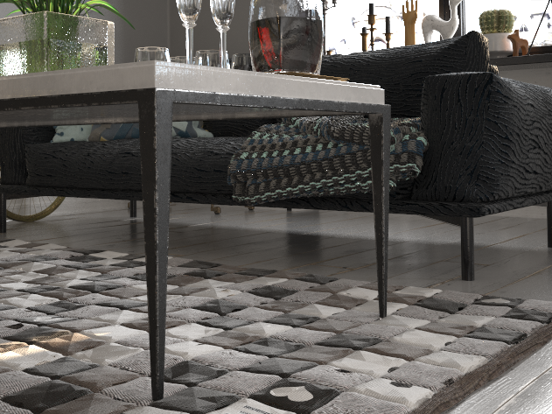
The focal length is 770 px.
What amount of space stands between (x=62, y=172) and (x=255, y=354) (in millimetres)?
1914

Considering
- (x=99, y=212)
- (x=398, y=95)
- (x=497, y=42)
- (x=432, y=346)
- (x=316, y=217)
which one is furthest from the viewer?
(x=99, y=212)

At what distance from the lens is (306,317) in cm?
169

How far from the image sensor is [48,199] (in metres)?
4.27

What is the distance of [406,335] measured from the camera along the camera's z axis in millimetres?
1515

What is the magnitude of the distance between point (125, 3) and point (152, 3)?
0.25 m

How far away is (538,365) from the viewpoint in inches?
55.0

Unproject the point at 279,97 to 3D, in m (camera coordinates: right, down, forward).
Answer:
(0.01, -0.19, 1.33)

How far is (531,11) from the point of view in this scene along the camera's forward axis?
111 ft

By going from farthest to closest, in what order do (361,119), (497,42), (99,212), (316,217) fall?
(99,212) → (316,217) → (497,42) → (361,119)

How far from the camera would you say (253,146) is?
2.57m

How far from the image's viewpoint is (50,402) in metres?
1.12

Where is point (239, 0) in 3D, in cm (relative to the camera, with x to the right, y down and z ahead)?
(-22, -126, 464)

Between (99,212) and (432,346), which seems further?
(99,212)

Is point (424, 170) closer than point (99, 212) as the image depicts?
Yes

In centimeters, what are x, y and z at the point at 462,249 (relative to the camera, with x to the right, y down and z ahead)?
(52, 12, 222)

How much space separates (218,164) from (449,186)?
81cm

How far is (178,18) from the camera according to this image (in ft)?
16.2

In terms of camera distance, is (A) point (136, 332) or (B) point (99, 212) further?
(B) point (99, 212)

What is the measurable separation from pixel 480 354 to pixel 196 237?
6.44 feet

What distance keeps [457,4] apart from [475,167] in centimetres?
202

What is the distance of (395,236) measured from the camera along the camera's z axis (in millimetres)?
3240

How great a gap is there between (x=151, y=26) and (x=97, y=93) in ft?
12.7
